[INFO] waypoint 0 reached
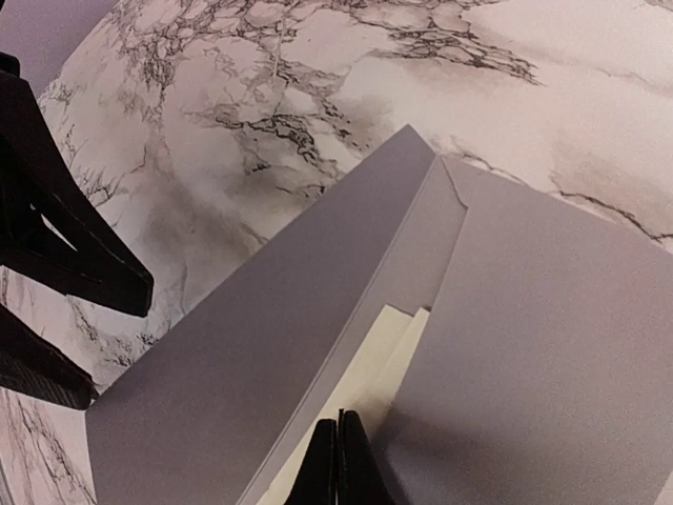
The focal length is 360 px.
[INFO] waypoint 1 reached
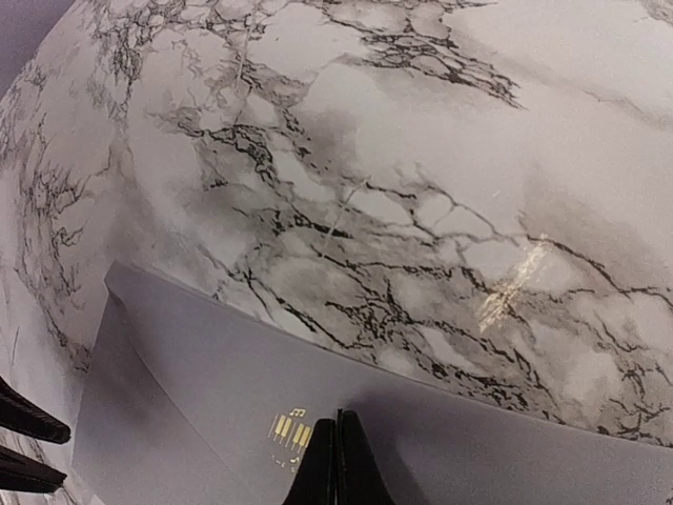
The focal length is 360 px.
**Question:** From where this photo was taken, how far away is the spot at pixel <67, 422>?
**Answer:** 13.4 cm, roughly.

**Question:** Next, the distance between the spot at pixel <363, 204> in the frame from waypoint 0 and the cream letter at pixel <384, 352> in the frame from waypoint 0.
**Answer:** Roughly 4.9 cm in a straight line.

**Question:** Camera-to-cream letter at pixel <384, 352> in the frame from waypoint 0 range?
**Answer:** Estimated at 10.3 cm.

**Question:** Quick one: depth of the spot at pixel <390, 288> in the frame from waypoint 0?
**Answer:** 11.0 cm from the camera.

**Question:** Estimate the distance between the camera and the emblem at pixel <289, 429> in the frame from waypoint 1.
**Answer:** Roughly 10.1 cm from the viewpoint.

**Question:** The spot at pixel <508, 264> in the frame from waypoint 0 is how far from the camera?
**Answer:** I'd estimate 9.8 cm.

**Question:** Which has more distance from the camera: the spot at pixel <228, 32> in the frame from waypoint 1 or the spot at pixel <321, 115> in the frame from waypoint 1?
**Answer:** The spot at pixel <228, 32> in the frame from waypoint 1 is deeper.

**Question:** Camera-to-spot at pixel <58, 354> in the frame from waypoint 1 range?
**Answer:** 14.7 cm, roughly.

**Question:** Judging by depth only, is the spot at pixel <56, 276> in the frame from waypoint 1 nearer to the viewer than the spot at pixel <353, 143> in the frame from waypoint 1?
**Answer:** nope

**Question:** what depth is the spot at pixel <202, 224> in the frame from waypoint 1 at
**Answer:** I'd estimate 13.3 cm.

